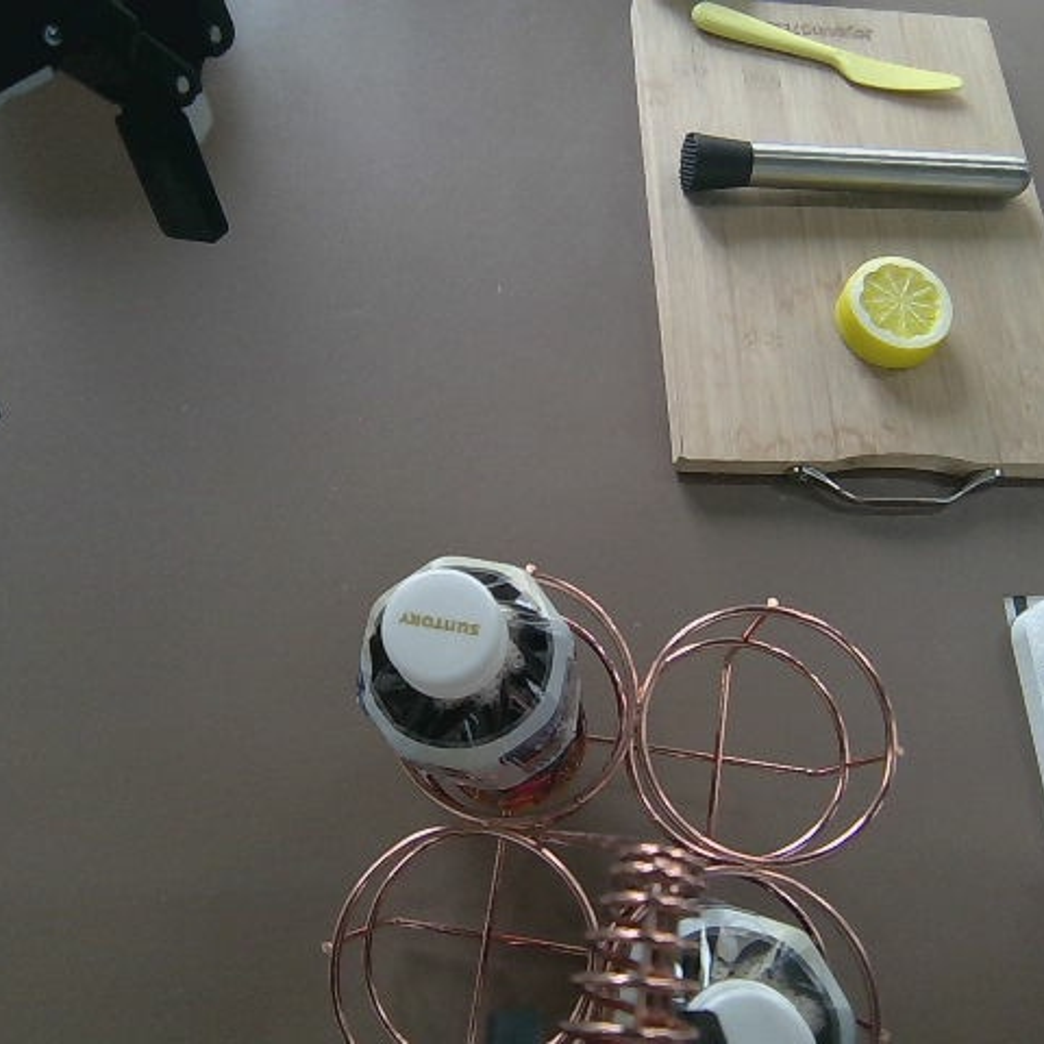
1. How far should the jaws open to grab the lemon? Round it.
approx. 6 cm
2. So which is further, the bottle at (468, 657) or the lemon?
the lemon
